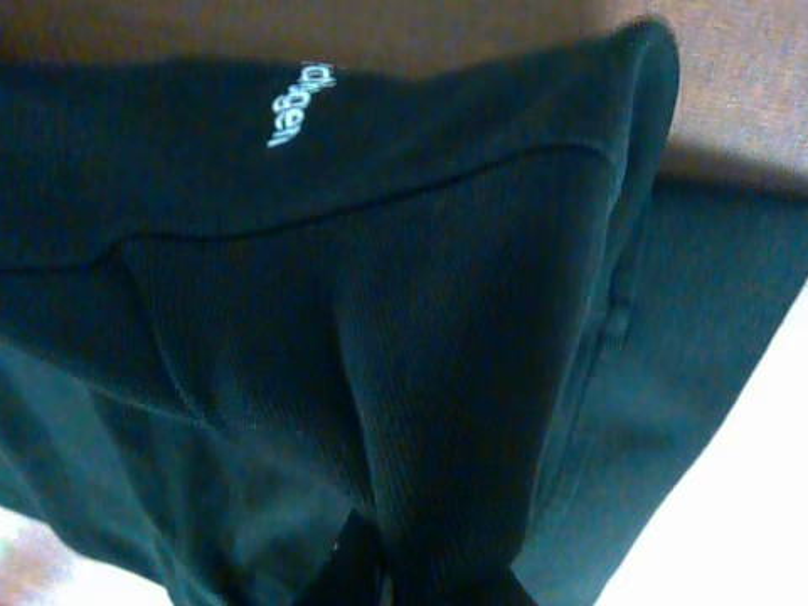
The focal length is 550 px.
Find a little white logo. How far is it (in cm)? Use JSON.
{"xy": [318, 74], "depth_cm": 20.3}
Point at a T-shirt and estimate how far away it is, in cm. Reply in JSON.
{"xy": [239, 212], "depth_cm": 20.3}
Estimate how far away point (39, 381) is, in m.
0.305
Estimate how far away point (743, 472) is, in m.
0.207
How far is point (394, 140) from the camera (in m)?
0.188
